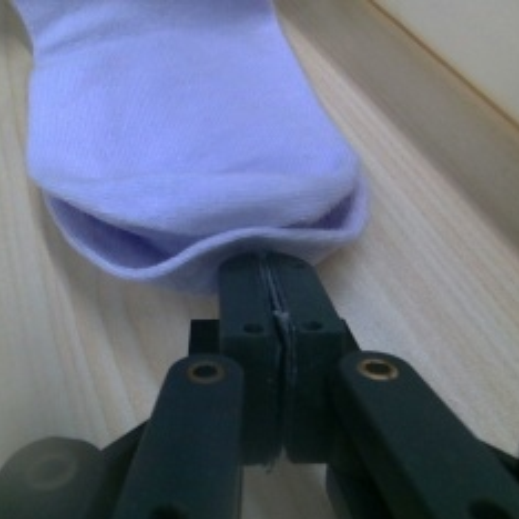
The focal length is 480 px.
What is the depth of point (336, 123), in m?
0.139
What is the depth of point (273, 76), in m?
0.144
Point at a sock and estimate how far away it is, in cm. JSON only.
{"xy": [171, 65], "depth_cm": 14.7}
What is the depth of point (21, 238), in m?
0.131
